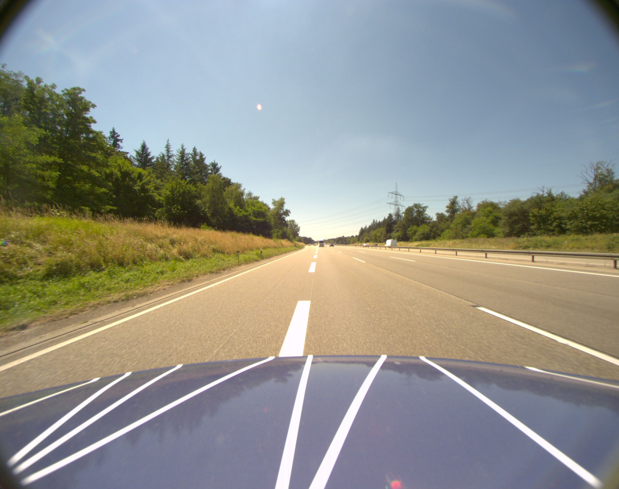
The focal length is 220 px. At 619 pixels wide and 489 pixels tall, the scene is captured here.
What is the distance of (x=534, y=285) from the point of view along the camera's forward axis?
7.37 metres

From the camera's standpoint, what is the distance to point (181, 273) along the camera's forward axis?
32.7ft

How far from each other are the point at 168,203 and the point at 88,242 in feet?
107

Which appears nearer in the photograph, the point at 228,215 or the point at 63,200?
the point at 63,200

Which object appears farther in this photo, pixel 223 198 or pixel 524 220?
pixel 524 220

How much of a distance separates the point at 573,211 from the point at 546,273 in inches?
2127

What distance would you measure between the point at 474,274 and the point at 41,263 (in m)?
16.0

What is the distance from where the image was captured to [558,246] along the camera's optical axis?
3273cm

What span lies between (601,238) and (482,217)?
5184cm

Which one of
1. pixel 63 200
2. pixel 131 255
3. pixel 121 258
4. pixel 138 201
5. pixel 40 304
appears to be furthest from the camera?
pixel 138 201

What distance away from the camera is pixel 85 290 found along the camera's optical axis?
6157 mm

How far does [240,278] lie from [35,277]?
6433 millimetres

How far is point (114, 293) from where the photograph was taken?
21.7 ft

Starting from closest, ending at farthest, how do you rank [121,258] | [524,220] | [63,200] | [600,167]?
[121,258] < [63,200] < [524,220] < [600,167]

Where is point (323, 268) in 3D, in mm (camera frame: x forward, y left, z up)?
(13454, -771, -1369)

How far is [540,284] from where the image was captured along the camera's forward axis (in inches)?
298

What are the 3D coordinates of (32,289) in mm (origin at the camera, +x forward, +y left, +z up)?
(5395, 6903, -1046)

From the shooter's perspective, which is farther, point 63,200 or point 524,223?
point 524,223

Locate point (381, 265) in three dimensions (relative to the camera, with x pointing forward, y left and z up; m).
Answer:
(14.71, -4.80, -1.23)

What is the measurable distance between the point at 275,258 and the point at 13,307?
2010 cm

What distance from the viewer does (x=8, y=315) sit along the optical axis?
4.47 m

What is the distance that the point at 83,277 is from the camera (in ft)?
22.6

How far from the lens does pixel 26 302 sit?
16.3 ft
